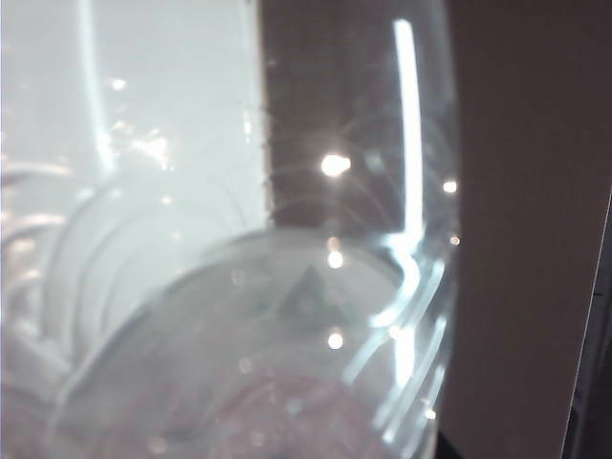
Work out how far the point at (489, 356) is from the camera's viewpoint. (Unit: cm) Just the number.
39.3
Give the depth of the point at (590, 292) relative to the camera. (Unit: cm) Just the number.
37.1
Depth reading at the point at (537, 359) (cm)? Just the number.
38.4
